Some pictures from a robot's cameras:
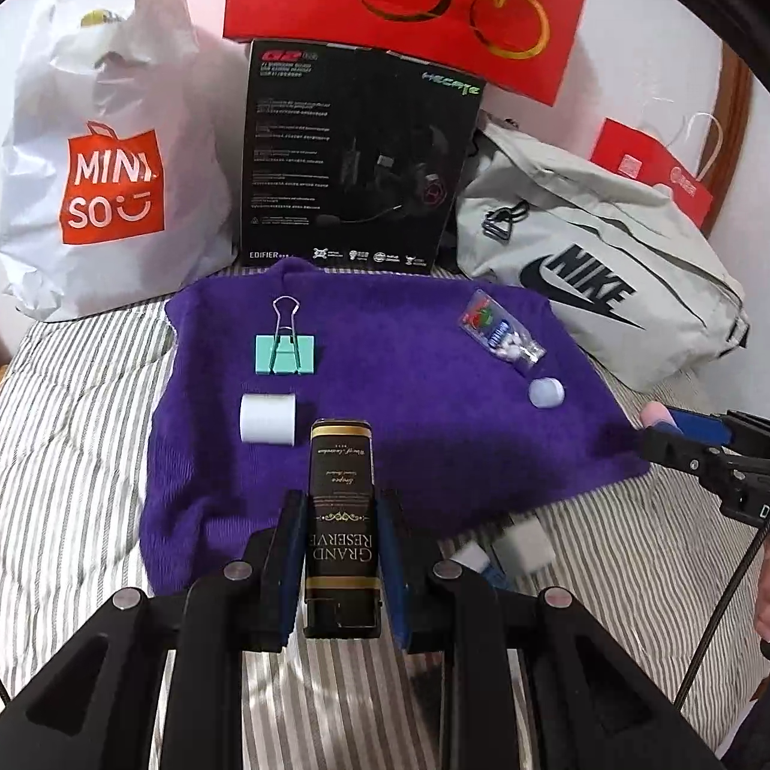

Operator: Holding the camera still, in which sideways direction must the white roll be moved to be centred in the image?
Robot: right
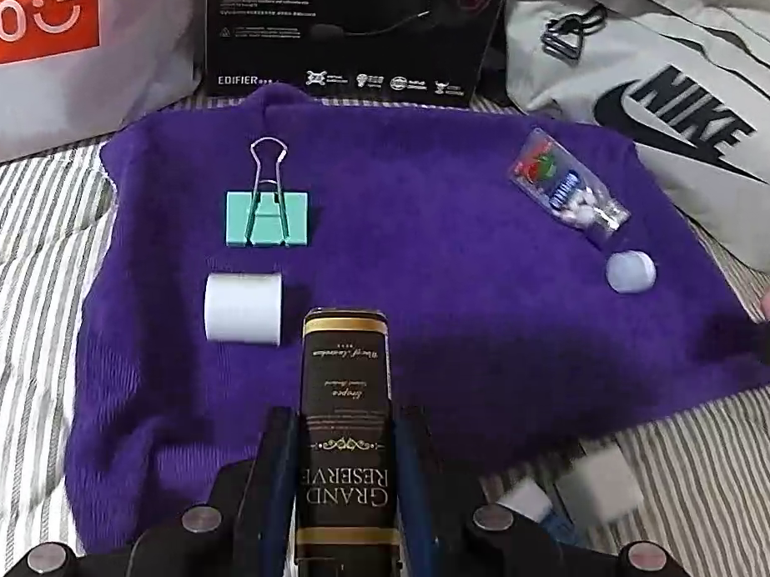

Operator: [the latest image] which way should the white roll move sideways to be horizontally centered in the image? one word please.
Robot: right
